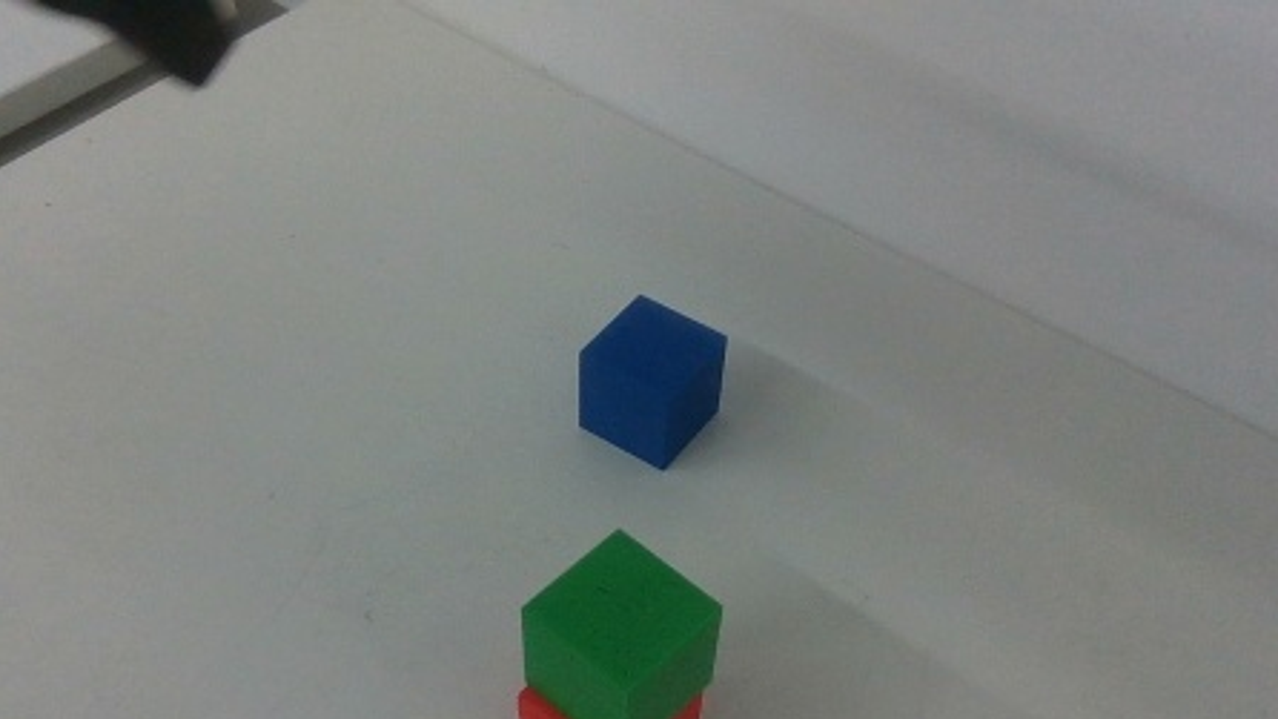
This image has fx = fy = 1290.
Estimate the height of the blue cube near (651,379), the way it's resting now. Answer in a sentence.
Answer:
I'd say 5.1 cm.
